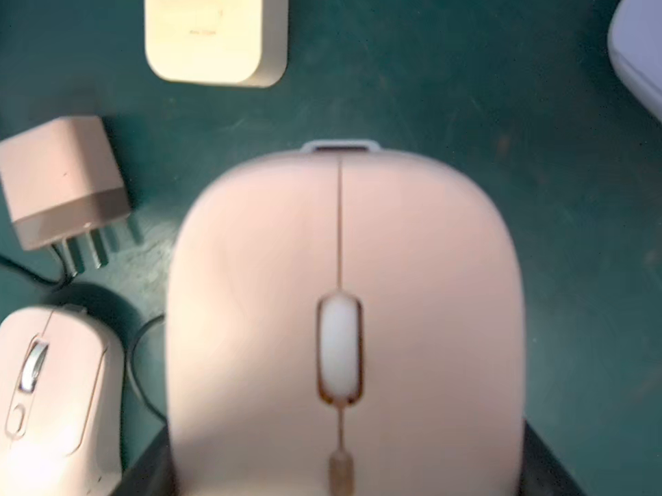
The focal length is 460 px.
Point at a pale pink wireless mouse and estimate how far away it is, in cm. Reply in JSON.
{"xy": [346, 361], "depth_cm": 7.1}
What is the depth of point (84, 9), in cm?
20.4
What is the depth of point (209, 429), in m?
0.074
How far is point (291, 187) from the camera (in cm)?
7.2
